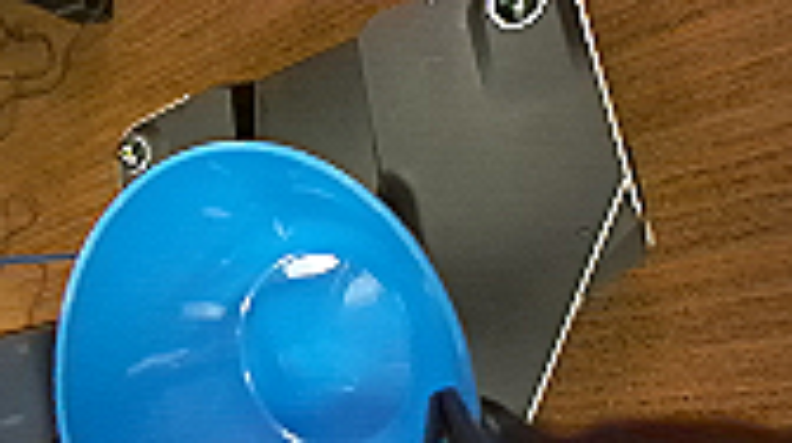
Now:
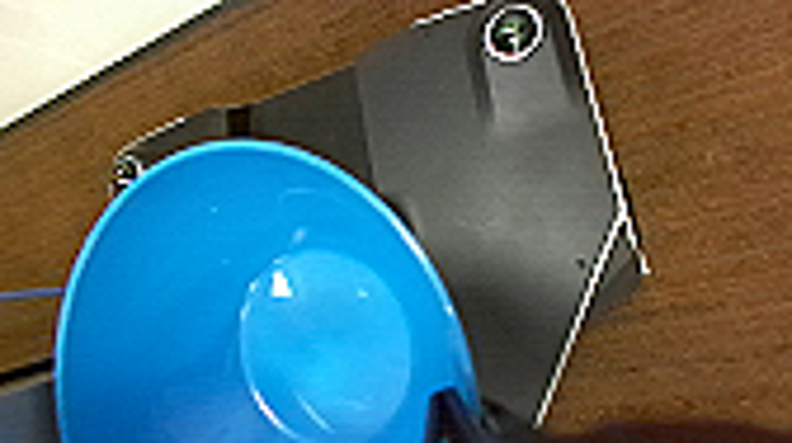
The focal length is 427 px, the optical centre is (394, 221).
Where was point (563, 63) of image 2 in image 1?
[568, 30]
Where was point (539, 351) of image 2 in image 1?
[540, 319]
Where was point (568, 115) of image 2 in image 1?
[572, 83]
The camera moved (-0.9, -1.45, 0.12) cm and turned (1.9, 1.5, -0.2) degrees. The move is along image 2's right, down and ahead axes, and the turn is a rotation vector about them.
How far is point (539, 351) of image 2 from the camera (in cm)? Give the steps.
In image 1: (540, 319)
Lens distortion: small
With the camera's turn undone = (540, 319) rotated by (-1.9, -1.5, 0.2) degrees = (528, 334)
Shift in y = 334 - 351 = -17 px
Pixels from centre = 334 - 221 = 113 px
Depth = (focal length · move down - pixels from centre · move ahead) / shift = (427 · (-1.45) - 113 · 0.12) / (-17) = (-619.15 - 13.56) / (-17) = -632.71 / (-17) = 37.2 cm
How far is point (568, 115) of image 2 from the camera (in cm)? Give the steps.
In image 1: (572, 83)
Lens distortion: small
With the camera's turn undone = (572, 83) rotated by (-1.9, -1.5, 0.2) degrees = (558, 100)
Shift in y = 100 - 115 = -15 px
Pixels from centre = 100 - 221 = -121 px
Depth = (focal length · move down - pixels from centre · move ahead) / shift = (427 · (-1.45) - (-121) · 0.12) / (-15) = (-619.15 - (-14.52)) / (-15) = -604.63 / (-15) = 40.3 cm
